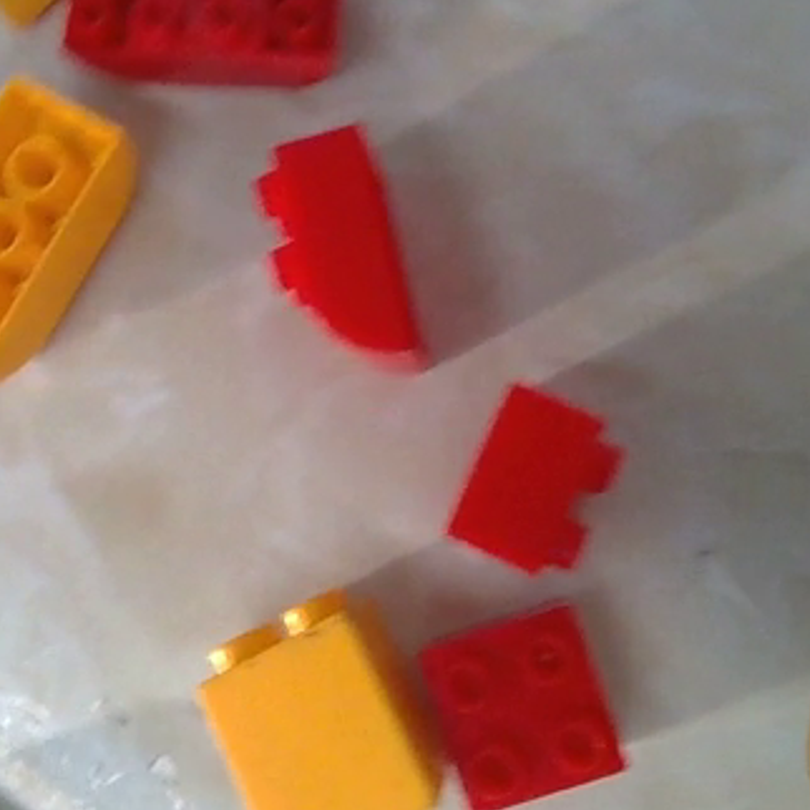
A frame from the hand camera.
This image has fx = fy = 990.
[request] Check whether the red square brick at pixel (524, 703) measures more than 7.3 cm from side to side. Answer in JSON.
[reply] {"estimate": false}
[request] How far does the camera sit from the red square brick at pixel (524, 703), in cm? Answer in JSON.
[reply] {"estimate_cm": 18.5}
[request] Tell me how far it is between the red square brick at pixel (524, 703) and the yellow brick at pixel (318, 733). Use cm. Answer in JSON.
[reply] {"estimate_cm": 3.9}
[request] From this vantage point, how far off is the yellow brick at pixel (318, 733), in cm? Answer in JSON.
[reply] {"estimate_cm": 17.8}
